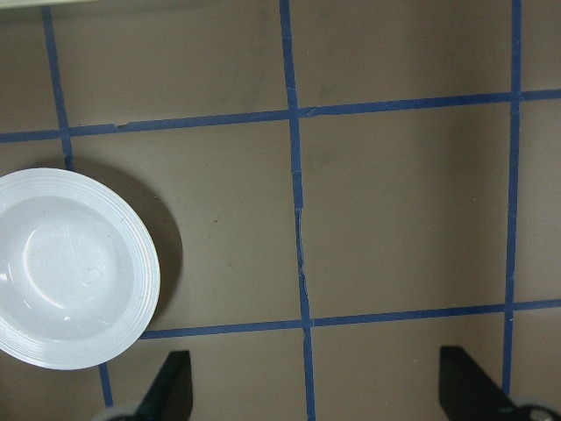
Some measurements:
Measured along the approach axis, the fingertips are short of the white round plate @ <81, 267> by 29 cm.
Laterally, the white round plate @ <81, 267> lies away from the gripper tips by 24 cm to the left.
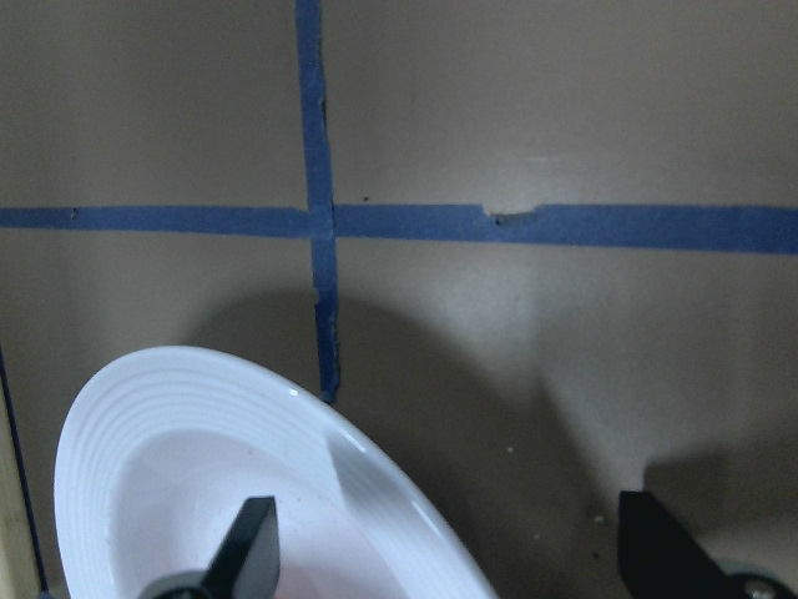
Measured along the approach axis, the fingertips are short of the white round plate @ <176, 433> by 4 cm.
Laterally, the white round plate @ <176, 433> lies away from the gripper tips by 9 cm to the left.
